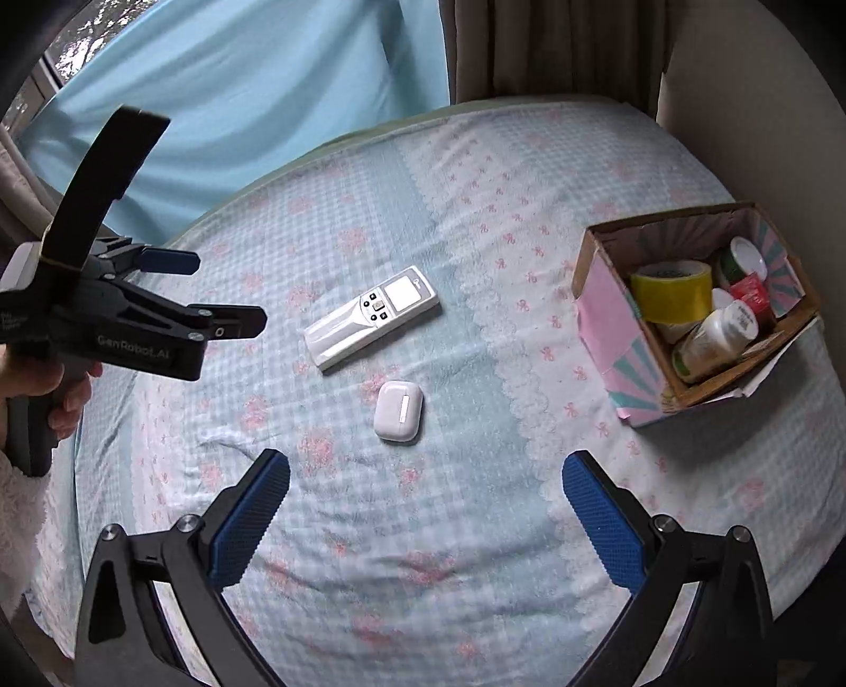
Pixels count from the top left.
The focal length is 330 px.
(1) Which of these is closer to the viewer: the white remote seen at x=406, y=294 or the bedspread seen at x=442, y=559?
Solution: the bedspread
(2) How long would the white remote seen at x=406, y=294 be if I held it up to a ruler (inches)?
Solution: I'd guess 6.1 in.
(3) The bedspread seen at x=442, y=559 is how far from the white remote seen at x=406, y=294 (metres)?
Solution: Straight line: 0.273 m.
